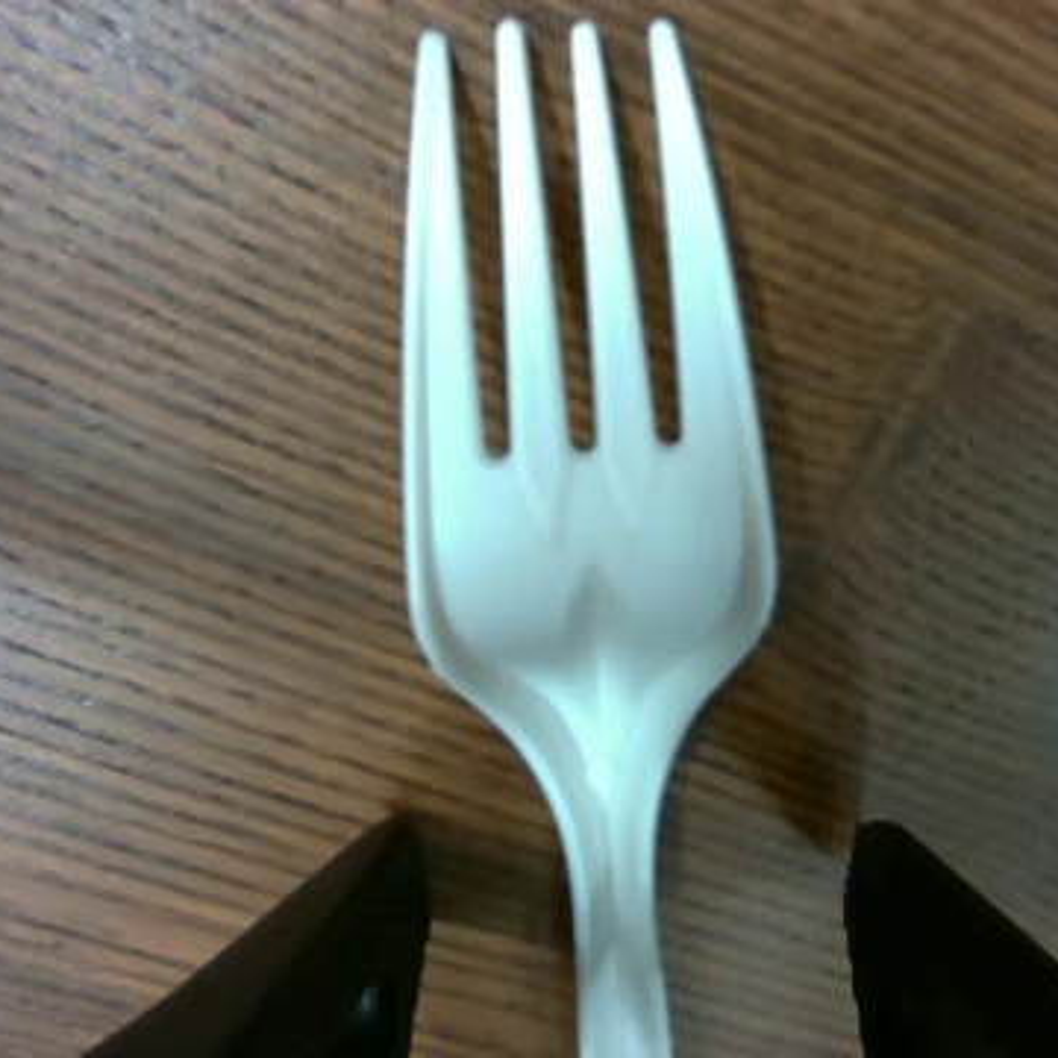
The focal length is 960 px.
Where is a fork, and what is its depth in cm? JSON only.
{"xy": [589, 562], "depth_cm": 8.5}
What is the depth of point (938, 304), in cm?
8.6
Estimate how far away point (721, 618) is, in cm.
8.8
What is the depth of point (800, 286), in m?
0.084
